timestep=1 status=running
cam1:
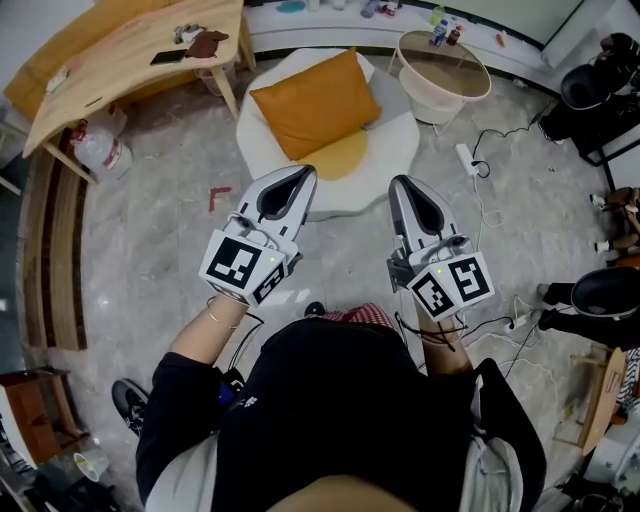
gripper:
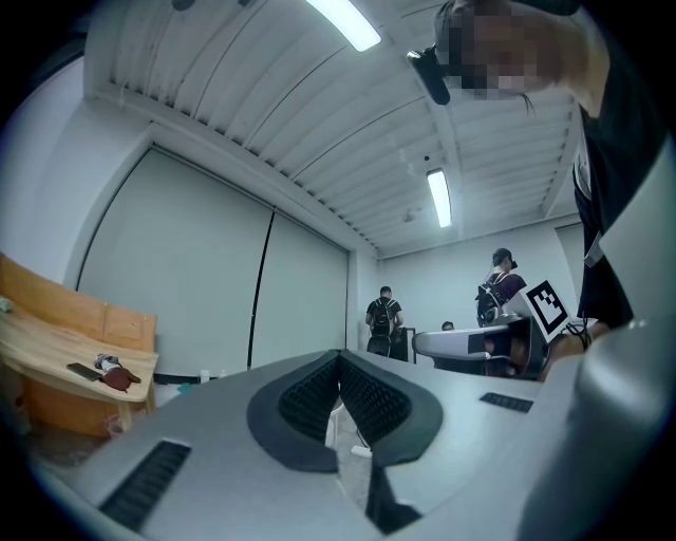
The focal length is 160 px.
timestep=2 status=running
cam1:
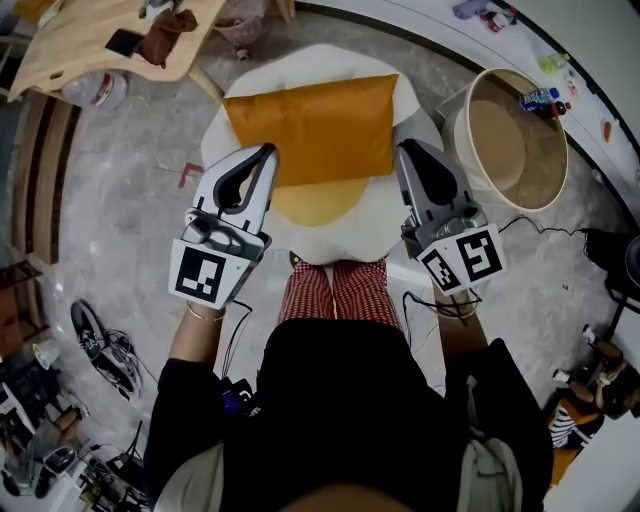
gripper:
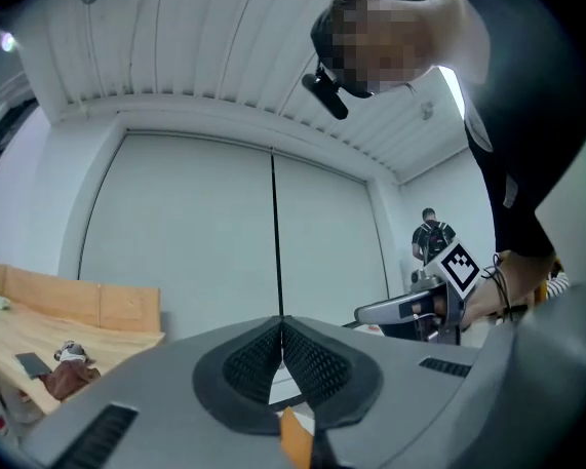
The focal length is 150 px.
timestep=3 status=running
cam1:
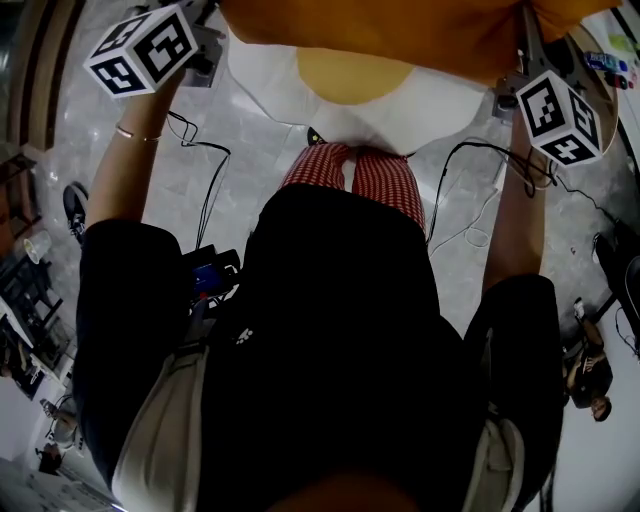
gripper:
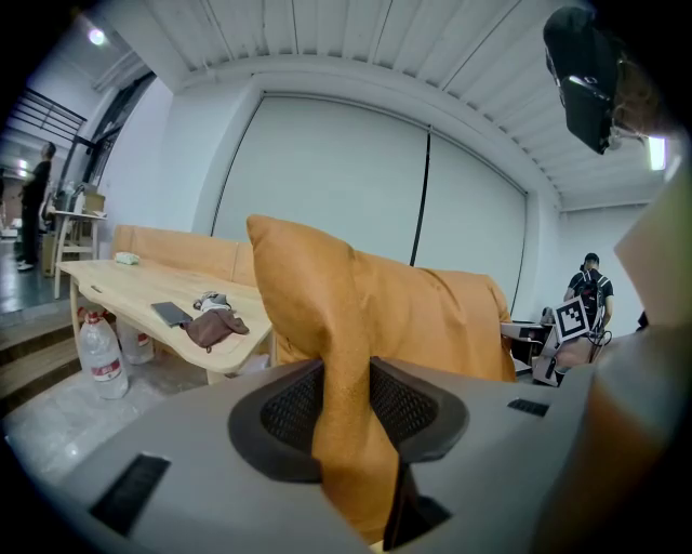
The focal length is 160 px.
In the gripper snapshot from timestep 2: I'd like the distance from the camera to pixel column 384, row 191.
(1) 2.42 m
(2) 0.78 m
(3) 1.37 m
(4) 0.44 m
(1) 2.42 m

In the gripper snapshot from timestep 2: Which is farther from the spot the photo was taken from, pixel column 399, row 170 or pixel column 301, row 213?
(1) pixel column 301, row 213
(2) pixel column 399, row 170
(2) pixel column 399, row 170

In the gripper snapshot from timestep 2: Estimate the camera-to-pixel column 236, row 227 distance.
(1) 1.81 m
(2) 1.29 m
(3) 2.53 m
(2) 1.29 m

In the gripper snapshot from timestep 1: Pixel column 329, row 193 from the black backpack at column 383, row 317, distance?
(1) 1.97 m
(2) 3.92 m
(1) 1.97 m

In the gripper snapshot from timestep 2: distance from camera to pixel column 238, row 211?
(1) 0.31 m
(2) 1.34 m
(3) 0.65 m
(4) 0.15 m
(2) 1.34 m

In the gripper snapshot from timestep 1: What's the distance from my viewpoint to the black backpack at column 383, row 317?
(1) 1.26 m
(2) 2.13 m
(2) 2.13 m

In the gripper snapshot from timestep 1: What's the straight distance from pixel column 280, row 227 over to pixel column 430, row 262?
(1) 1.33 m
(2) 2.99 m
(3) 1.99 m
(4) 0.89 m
(2) 2.99 m

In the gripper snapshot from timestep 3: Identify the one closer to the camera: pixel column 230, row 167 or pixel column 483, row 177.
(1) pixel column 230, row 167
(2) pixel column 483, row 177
(1) pixel column 230, row 167

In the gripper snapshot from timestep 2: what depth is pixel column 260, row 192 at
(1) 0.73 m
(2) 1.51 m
(2) 1.51 m

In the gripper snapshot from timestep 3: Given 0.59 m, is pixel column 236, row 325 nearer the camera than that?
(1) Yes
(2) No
(1) Yes

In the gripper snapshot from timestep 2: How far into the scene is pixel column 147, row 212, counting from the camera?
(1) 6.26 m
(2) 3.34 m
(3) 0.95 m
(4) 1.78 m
(3) 0.95 m

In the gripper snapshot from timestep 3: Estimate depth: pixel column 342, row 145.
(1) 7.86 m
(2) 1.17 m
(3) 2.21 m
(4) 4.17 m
(2) 1.17 m

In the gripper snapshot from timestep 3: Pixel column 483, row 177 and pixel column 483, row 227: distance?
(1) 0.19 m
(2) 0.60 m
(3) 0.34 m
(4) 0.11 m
(2) 0.60 m

